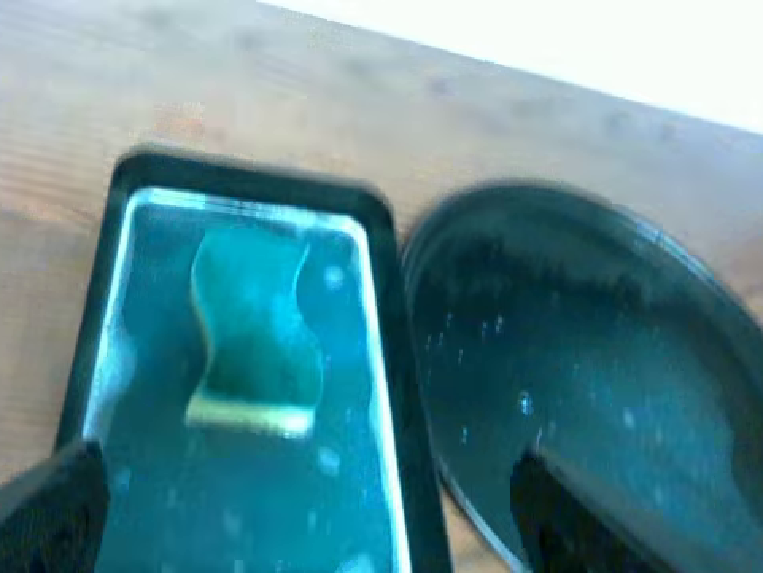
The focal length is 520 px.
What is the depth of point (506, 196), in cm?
45.0
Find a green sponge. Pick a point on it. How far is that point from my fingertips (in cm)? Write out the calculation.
Where the fingertips would meet: pixel (305, 470), depth ≈ 9.5 cm
Green sponge: pixel (259, 389), depth ≈ 28.2 cm
Forward = object depth − fingertip depth = 28.2 − 9.5 = 18.7 cm
Right of the fingertips ≈ -2.7 cm
Down from the fingertips ≈ 2.2 cm
Straight-line distance = √(forward² + right² + down²) = √(18.7² + (-2.7)² + 2.2²) = 19.0 cm
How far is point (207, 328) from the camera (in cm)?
29.7
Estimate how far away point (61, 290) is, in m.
0.302
